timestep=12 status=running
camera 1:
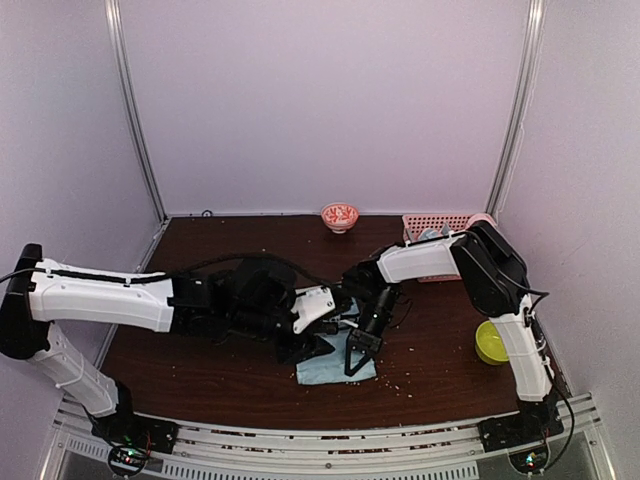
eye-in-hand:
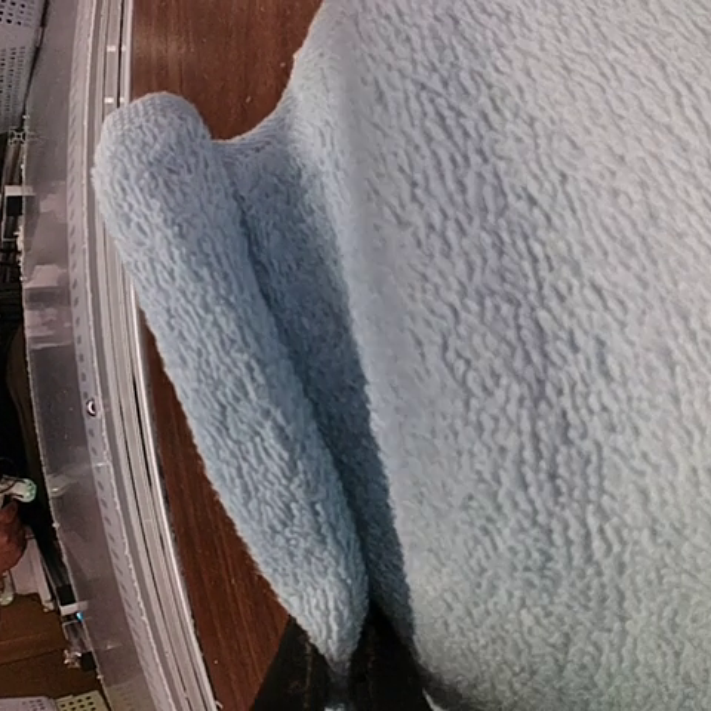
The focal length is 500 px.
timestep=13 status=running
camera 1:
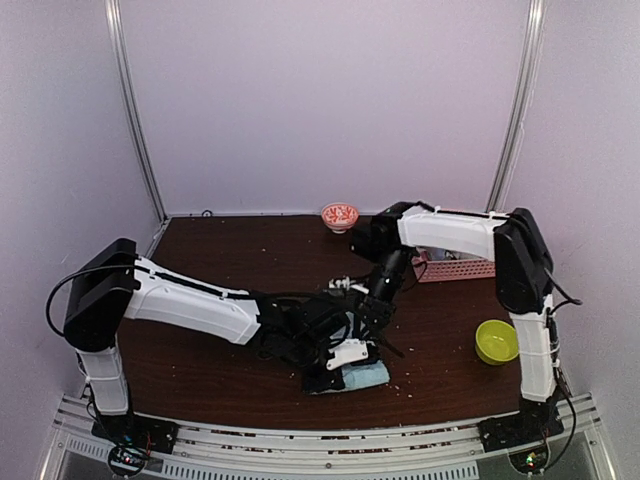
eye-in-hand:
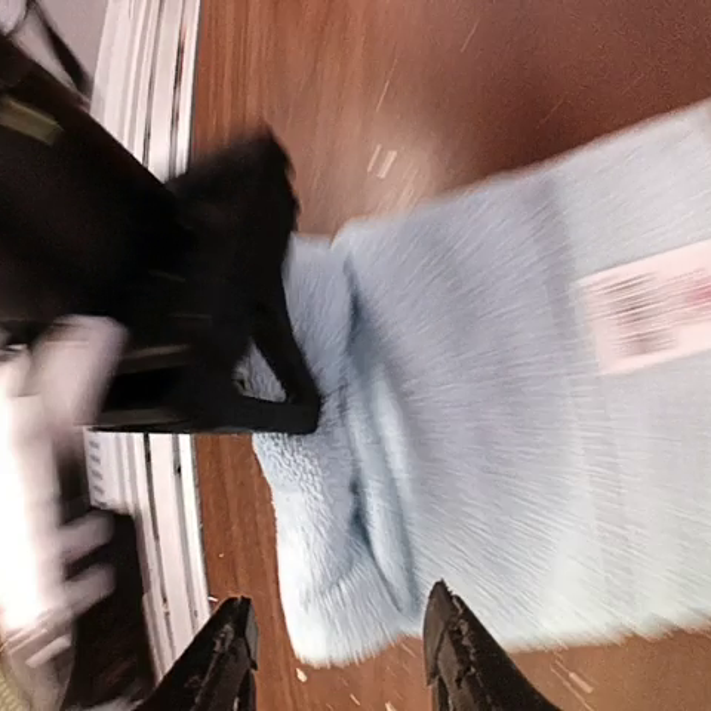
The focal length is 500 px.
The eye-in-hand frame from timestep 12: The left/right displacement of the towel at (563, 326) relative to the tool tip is 0.03 meters to the right.
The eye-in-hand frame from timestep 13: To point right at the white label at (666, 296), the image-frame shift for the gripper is up.
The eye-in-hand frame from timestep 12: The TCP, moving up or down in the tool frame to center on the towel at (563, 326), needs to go 0.07 meters up.
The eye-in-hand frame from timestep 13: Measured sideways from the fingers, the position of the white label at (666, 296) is 0.11 meters to the right.
